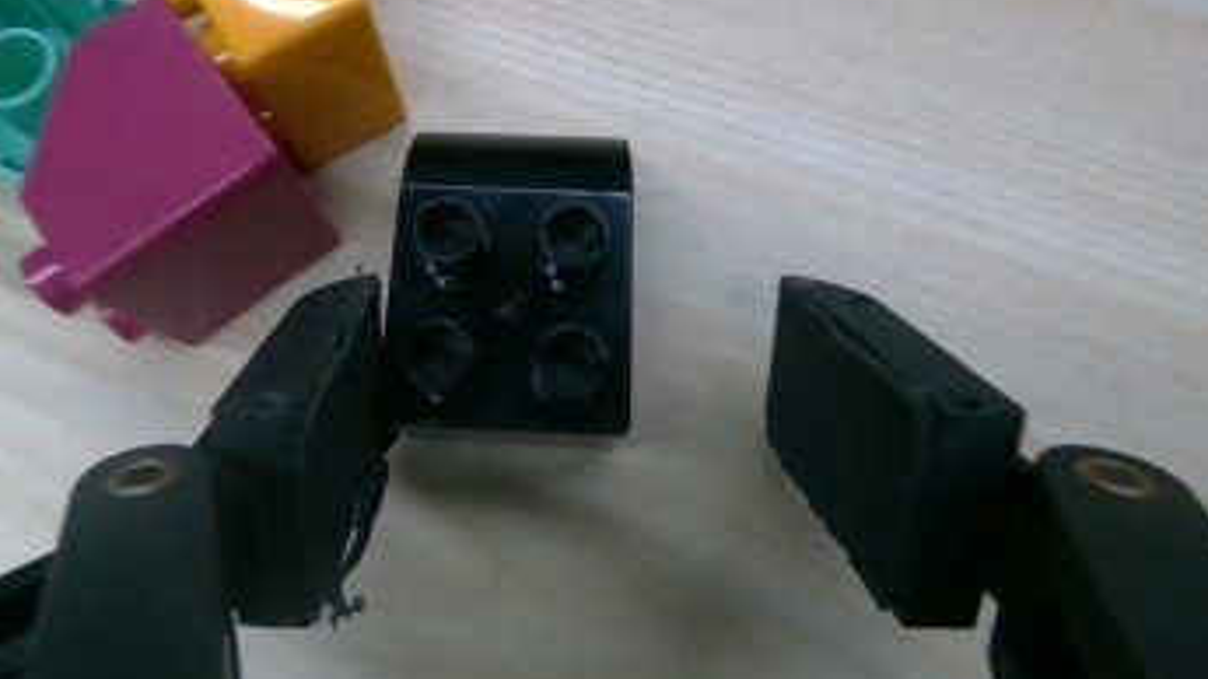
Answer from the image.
To swap the places of the black four-stud brick at (512, 288) and the magenta brick at (166, 190), which way in the image must the magenta brick at (166, 190) move, right or left? Answer: Right.
In a left-to-right scan of the image, is the magenta brick at (166, 190) met before or after the midpoint? Answer: Before.
Quick one: tapping the black four-stud brick at (512, 288) to move it nearer the orange brick at (271, 8). right or left side, as seen in the image? Answer: Right.
To tow the orange brick at (271, 8) closer to the centre of the photo, which side of it should the rope be tied to, left or right? Answer: Right.
